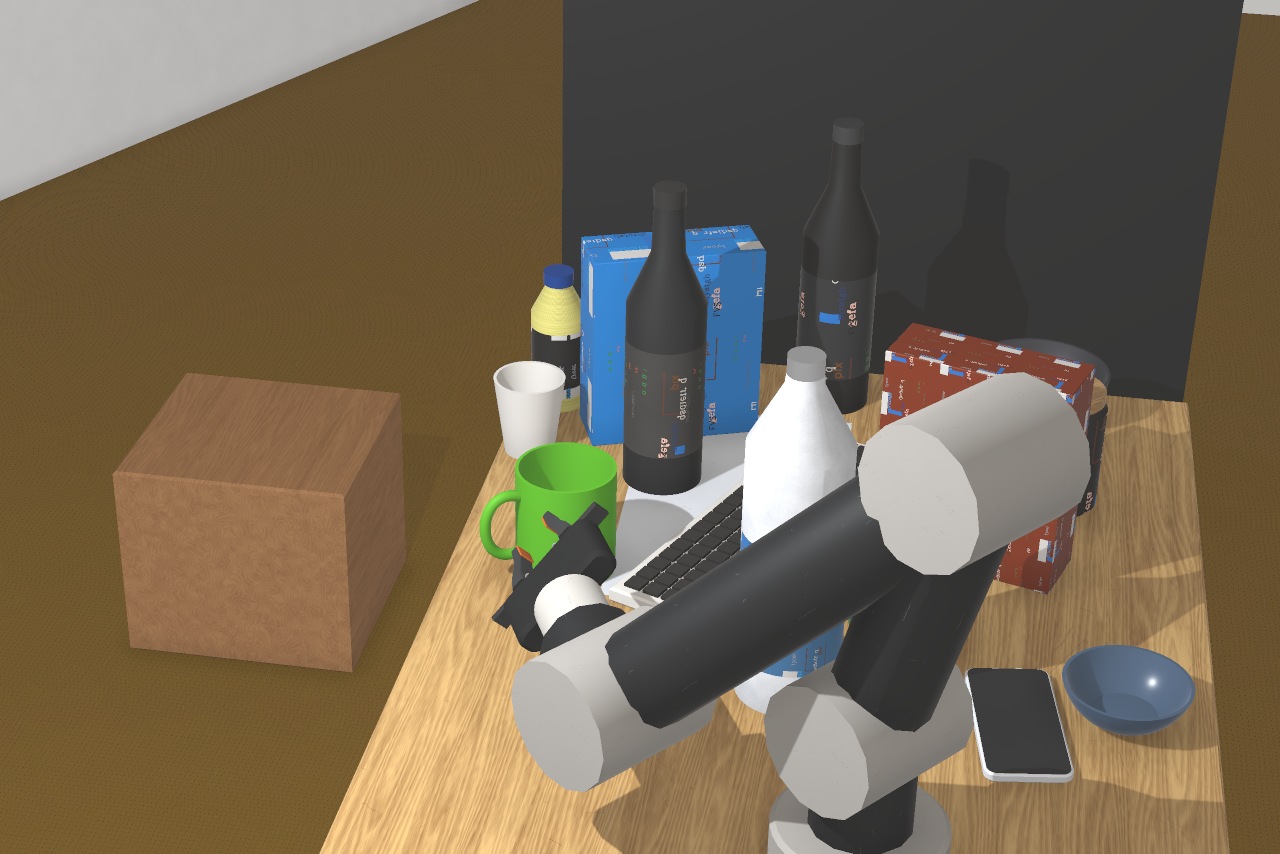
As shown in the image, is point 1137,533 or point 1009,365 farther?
point 1137,533

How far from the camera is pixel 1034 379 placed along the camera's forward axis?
1526 millimetres

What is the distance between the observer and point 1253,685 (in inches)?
139.73

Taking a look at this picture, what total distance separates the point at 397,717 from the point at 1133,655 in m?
0.613

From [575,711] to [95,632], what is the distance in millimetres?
2113

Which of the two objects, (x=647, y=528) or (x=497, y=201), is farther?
(x=497, y=201)

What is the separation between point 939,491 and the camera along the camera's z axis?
1467mm

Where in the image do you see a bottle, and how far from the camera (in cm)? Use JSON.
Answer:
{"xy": [841, 273], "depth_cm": 227.4}

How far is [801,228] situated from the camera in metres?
2.524

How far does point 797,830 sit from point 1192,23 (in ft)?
3.439

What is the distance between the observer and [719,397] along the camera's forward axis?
90.10 inches

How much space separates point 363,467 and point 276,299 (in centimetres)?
127.2

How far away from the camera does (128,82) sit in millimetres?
5287

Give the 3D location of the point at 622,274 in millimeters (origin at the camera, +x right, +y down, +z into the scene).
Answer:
(-17, -145, 2200)

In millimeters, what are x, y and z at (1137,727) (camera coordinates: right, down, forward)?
(397, 240, 1849)

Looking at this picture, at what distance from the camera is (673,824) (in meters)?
1.771

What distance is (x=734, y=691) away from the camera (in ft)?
6.319

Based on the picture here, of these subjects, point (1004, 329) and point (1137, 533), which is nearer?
point (1137, 533)
